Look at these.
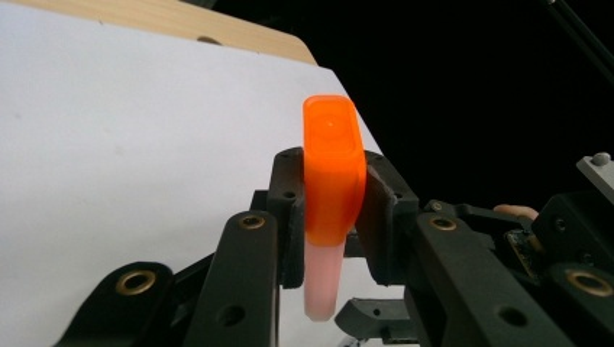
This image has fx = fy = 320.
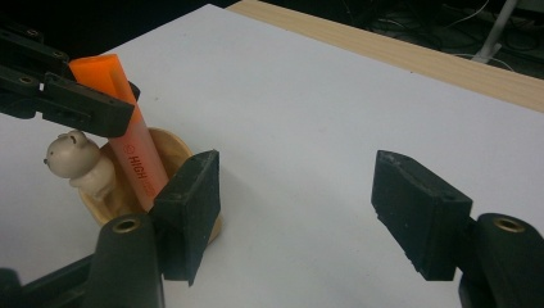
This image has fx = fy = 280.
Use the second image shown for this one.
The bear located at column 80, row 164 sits 15.4cm from the camera.
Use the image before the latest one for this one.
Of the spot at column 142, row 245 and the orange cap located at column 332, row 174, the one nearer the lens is the orange cap located at column 332, row 174.
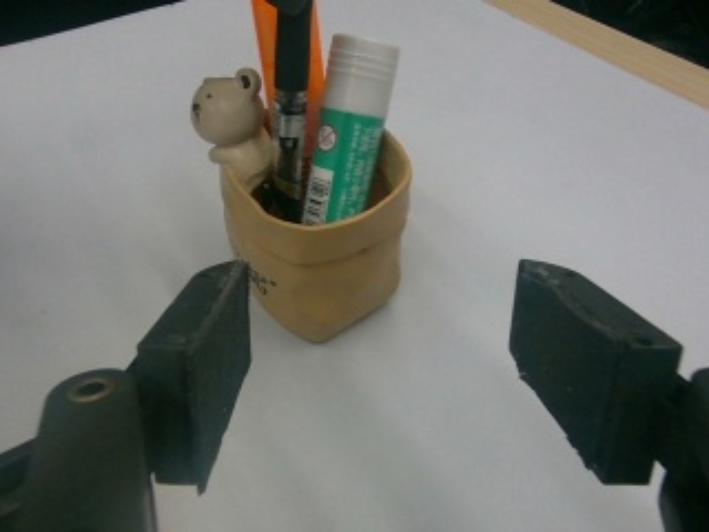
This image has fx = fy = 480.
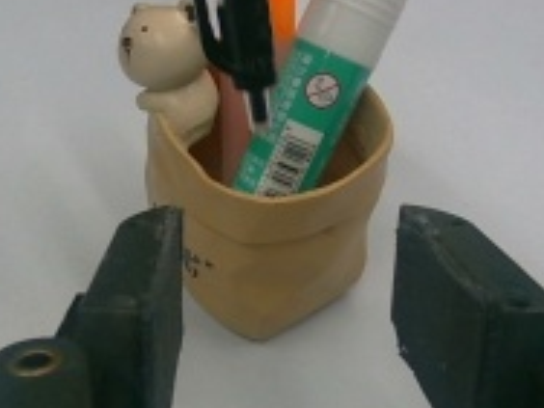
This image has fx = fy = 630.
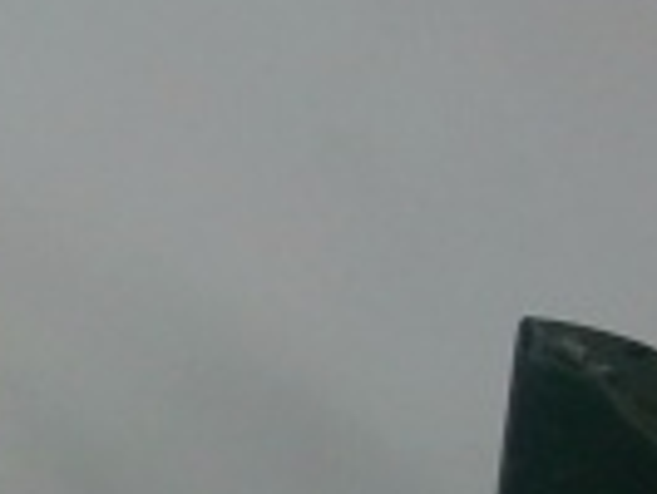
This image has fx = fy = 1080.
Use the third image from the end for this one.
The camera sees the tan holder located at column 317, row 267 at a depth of 17.4cm.
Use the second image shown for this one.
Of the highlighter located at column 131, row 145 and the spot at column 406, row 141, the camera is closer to the highlighter located at column 131, row 145.
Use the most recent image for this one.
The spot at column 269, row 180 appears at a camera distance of 25.2cm.
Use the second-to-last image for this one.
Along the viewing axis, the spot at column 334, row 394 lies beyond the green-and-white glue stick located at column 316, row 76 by 3.3cm.
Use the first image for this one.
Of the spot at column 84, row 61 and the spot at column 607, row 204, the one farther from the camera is the spot at column 84, row 61.
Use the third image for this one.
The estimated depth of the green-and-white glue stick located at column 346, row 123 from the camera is 16.9cm.
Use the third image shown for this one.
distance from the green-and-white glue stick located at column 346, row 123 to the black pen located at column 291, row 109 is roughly 2.1cm
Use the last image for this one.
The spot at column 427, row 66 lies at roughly 28.4cm from the camera.
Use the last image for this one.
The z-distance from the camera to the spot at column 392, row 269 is 24.6cm.
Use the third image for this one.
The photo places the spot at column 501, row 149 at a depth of 30.9cm.
